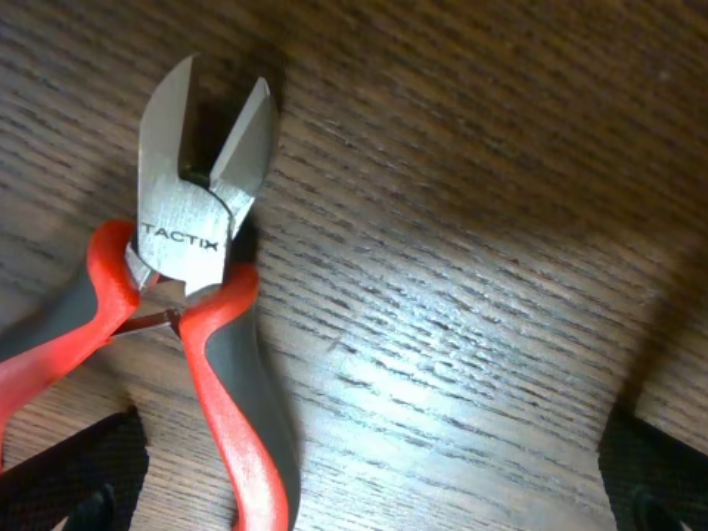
Q1. How far is the point at (298, 388) beyond the point at (362, 129) as seen from the camera, in inches?
A1. 1.0 inches

Q2. What's the depth to the point at (8, 198), in inches?
A2. 3.0 inches

Q3. Does the camera see the point at (446, 390) at a greater distance than the point at (679, 152)? Return a boolean.
A3. true

Q4. Estimate the distance from the camera to the point at (233, 328). Report lengths in inches.
A4. 2.8 inches

